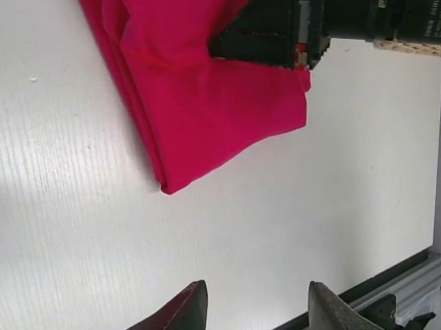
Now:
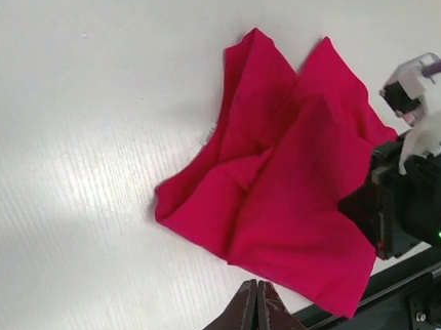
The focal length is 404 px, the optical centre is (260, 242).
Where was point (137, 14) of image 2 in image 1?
[92, 63]
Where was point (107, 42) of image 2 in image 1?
[57, 89]
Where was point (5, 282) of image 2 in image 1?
out of view
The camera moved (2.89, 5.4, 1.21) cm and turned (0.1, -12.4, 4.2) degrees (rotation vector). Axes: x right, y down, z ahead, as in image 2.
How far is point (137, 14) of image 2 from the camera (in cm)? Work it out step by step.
Same point in image 1: (92, 63)
Lens distortion: small
With the camera's turn undone = (92, 63) rotated by (-0.1, 12.4, -4.2) degrees = (176, 84)
Disparity in y = 84 - 14 = 70 px
Pixels from centre = 84 - 242 = -158 px
Depth = (focal length * move down - pixels from centre * move ahead) / disparity = (404 * 5.4 - (-158) * 1.21) / 70 = (2181.6 - (-191.18)) / 70 = 2372.78 / 70 = 33.9 cm
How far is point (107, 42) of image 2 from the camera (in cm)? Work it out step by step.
Same point in image 1: (57, 89)
Lens distortion: small
With the camera's turn undone = (57, 89) rotated by (-0.1, 12.4, -4.2) degrees = (148, 113)
Disparity in y = 113 - 42 = 71 px
Pixels from centre = 113 - 242 = -129 px
Depth = (focal length * move down - pixels from centre * move ahead) / disparity = (404 * 5.4 - (-129) * 1.21) / 71 = (2181.6 - (-156.09)) / 71 = 2337.69 / 71 = 32.9 cm
